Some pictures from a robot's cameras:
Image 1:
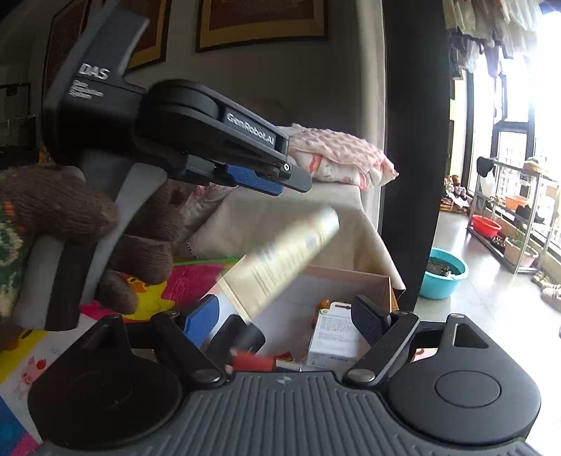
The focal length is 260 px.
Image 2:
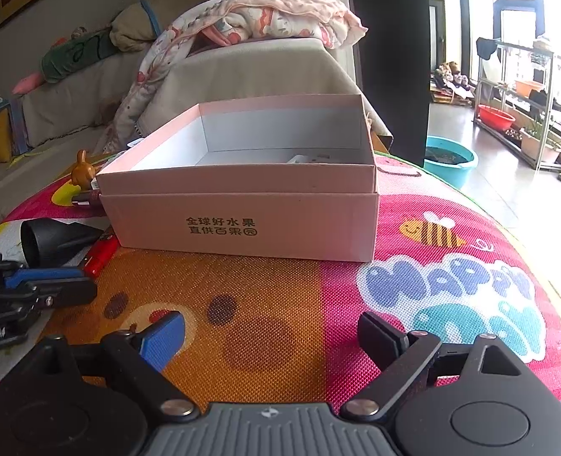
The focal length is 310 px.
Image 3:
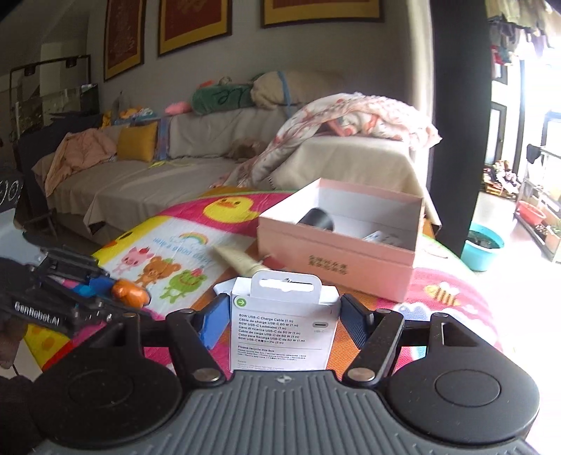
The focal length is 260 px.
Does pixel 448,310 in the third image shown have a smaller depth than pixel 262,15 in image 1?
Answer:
Yes.
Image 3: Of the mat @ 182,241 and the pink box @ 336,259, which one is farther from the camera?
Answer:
The mat.
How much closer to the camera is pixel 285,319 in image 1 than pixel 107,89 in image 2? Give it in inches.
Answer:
26.6 inches.
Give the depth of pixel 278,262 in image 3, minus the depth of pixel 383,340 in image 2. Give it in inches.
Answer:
9.4 inches.
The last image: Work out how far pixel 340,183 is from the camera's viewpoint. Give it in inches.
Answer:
Around 17.9 inches.
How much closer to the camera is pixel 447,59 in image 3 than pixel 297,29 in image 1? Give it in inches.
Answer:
11.8 inches.
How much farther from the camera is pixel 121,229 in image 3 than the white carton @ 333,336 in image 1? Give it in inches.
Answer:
31.0 inches.
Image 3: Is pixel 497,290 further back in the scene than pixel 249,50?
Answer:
No.
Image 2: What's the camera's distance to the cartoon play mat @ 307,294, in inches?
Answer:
Around 7.2 inches.
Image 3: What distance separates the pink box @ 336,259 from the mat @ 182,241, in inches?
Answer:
Around 9.8 inches.
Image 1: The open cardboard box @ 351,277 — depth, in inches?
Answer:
Around 12.5 inches.
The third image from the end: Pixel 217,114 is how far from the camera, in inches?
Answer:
Around 4.2 inches.
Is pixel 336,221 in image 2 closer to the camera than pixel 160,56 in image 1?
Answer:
Yes.
